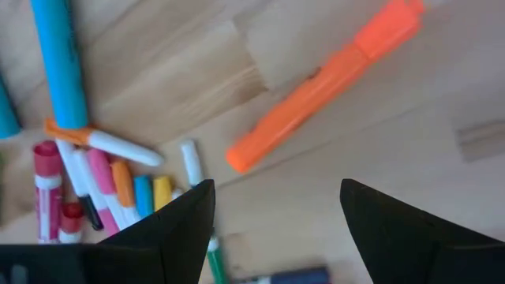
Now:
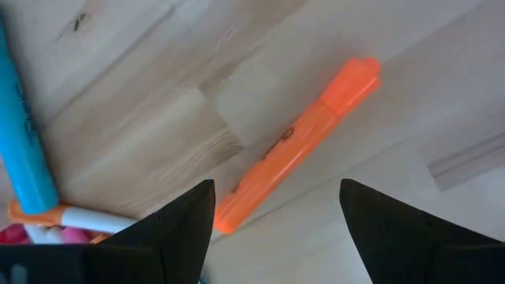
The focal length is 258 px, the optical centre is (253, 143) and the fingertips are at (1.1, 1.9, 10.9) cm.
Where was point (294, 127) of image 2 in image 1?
[321, 67]
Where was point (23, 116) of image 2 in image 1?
[67, 32]
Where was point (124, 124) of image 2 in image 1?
[154, 53]
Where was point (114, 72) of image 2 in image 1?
out of view
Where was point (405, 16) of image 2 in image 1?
out of view
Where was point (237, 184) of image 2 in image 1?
[255, 125]
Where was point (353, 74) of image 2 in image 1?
[393, 14]
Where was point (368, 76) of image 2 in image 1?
[410, 17]
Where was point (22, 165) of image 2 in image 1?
[62, 78]
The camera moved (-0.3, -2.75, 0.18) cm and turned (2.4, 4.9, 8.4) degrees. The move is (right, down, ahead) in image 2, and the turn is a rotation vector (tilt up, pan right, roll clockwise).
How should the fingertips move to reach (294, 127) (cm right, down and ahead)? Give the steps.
Match in image 1: (321, 67)
Lens distortion: small
With the camera's turn undone = (321, 67) rotated by (-2.4, -4.9, -8.4) degrees = (287, 73)
Shift in y = 73 - 127 = -54 px
Pixels from centre = 73 - 143 = -70 px
Depth = (focal length · move down - pixels from centre · move ahead) / shift = (258 · (-2.75) - (-70) · 0.18) / (-54) = (-709.5 - (-12.6)) / (-54) = -696.9 / (-54) = 12.9 cm
Right of the camera = (x - centre x) · depth / focal length = (294 - 253) · 12.9 / 258 = 2.0 cm
Down from the camera = (y - centre y) · depth / focal length = (127 - 143) · 12.9 / 258 = -0.8 cm
Offset = (right, down, depth) - fingertips = (2.0, -0.8, 12.9) - (1.1, 1.9, 10.9) = (0.9, -2.7, 2.0) cm
Between the fingers? no
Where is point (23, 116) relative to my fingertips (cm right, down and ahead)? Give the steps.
Match in image 1: (67, 32)
Lens distortion: small
With the camera's turn undone = (67, 32) rotated by (-2.4, -4.9, -8.4) degrees = (20, 69)
Shift in y = 69 - 116 = -47 px
Pixels from centre = 69 - 143 = -74 px
Depth = (focal length · move down - pixels from centre · move ahead) / shift = (258 · (-2.75) - (-74) · 0.18) / (-47) = (-709.5 - (-13.32)) / (-47) = -696.18 / (-47) = 14.8 cm
Right of the camera ≈ -13.4 cm
Down from the camera ≈ -1.6 cm
Offset = (right, down, depth) - fingertips = (-13.4, -1.6, 14.8) - (1.1, 1.9, 10.9) = (-14.5, -3.5, 3.9) cm
Between the fingers? no
